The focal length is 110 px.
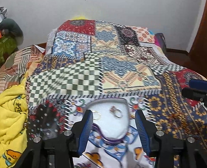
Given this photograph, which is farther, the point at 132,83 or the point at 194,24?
the point at 194,24

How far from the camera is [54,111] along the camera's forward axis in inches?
9.27

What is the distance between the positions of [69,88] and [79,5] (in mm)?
1295

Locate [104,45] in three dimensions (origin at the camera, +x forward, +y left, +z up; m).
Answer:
(0.585, -0.002, 0.214)

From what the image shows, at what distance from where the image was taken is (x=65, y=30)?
56.2cm

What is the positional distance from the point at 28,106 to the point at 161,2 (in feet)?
5.954

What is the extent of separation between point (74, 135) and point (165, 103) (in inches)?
11.04

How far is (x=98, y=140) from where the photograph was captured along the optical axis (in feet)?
0.653

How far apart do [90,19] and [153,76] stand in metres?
1.272

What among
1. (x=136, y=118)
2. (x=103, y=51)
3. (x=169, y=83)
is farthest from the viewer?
(x=103, y=51)

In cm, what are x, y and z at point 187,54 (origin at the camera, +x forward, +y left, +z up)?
(171.2, -174.8, 63.9)

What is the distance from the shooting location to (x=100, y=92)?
11.08 inches

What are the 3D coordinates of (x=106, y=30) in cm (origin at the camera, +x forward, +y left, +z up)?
(66.3, -1.3, 35.6)

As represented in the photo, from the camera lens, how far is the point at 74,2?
1038 mm

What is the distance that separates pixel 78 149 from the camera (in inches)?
2.59

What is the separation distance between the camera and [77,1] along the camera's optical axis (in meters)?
1.026

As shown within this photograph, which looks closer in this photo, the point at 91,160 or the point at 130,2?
the point at 91,160

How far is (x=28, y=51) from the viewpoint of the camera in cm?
75.6

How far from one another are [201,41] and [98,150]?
227.5cm

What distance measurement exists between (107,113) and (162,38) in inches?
63.11

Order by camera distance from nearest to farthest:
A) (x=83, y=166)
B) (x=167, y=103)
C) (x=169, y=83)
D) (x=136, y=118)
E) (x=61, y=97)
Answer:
1. (x=136, y=118)
2. (x=83, y=166)
3. (x=61, y=97)
4. (x=167, y=103)
5. (x=169, y=83)

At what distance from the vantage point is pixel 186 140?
5.6cm

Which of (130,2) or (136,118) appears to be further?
(130,2)
